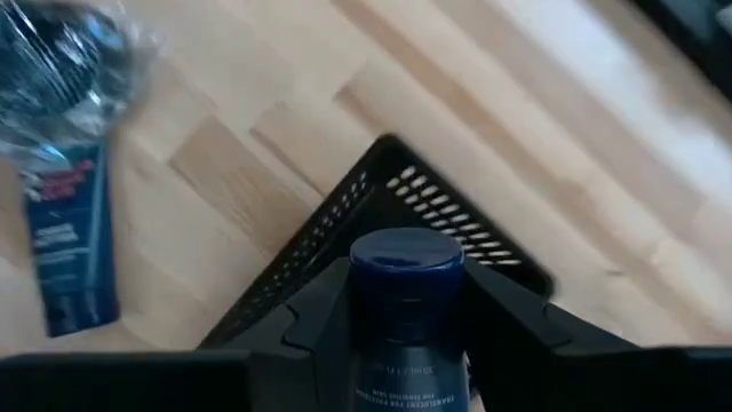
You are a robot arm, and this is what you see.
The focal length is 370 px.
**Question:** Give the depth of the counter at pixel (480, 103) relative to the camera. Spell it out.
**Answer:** Two hundred thirty-one millimetres

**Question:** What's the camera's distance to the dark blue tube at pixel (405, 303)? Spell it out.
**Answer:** Eighty-four millimetres

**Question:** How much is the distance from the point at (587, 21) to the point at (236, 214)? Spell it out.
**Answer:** Two hundred fifty-six millimetres

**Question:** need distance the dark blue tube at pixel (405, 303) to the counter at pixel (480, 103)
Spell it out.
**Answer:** One hundred eighty-one millimetres

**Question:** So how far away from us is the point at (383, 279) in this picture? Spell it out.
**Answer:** Eighty-four millimetres

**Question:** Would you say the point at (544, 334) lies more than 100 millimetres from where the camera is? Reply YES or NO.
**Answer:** NO

